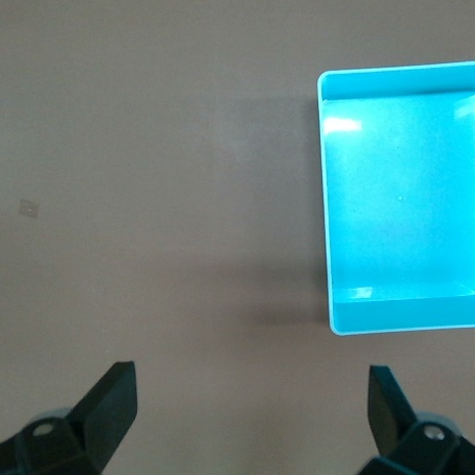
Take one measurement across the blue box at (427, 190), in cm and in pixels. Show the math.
Actual size ~ 32.2 cm
Edges: (421, 66), (434, 328)
Size in pixels = sqrt((434 - 421)**2 + (328 - 66)**2) = 262 px
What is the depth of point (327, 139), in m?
0.567
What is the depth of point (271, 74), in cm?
55.7
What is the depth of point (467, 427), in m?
0.612
